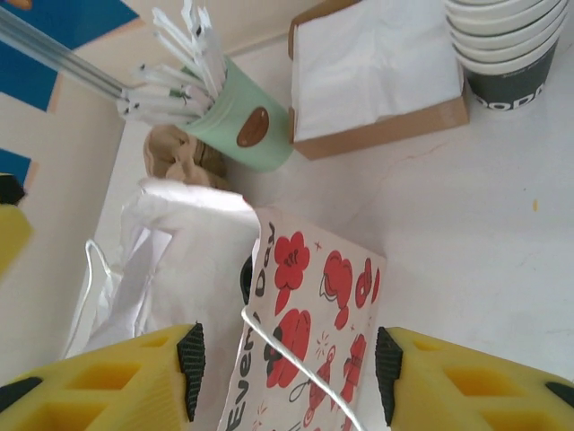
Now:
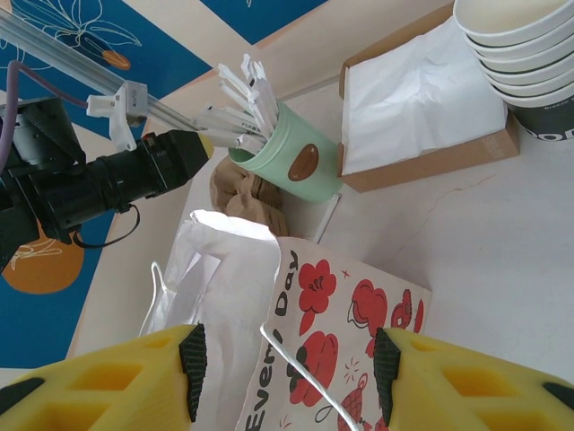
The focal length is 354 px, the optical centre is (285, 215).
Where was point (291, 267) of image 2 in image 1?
[270, 241]
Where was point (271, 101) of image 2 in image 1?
[219, 55]
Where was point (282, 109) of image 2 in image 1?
[230, 66]
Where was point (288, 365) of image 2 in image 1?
[267, 348]
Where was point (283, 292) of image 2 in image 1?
[262, 269]
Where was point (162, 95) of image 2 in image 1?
[75, 45]
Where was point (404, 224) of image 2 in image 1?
[358, 192]
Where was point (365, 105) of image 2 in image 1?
[316, 67]
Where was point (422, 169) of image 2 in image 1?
[377, 136]
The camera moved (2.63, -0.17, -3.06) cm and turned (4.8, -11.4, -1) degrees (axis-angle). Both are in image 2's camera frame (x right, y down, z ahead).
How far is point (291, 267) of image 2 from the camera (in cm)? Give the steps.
Same point in image 1: (270, 241)
Lens distortion: small
With the camera's turn undone = (270, 241) rotated by (-4.8, 11.4, 1) degrees = (340, 272)
Parallax in x = 340 − 291 = 49 px
Pixels from centre = 340 − 285 = 55 px
Depth = (focal length × move right − pixels from centre × move ahead) / parallax = (354 × 2.63 − 55 × (-3.06)) / 49 = (931.02 − (-168.3)) / 49 = 1099.32 / 49 = 22.4 cm
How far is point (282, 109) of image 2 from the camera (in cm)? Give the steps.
Same point in image 1: (230, 66)
Lens distortion: small
With the camera's turn undone = (230, 66) rotated by (-4.8, 11.4, 1) degrees = (304, 101)
Parallax in x = 304 − 282 = 22 px
Pixels from centre = 304 − 285 = 19 px
Depth = (focal length × move right − pixels from centre × move ahead) / parallax = (354 × 2.63 − 19 × (-3.06)) / 22 = (931.02 − (-58.14)) / 22 = 989.16 / 22 = 45.0 cm
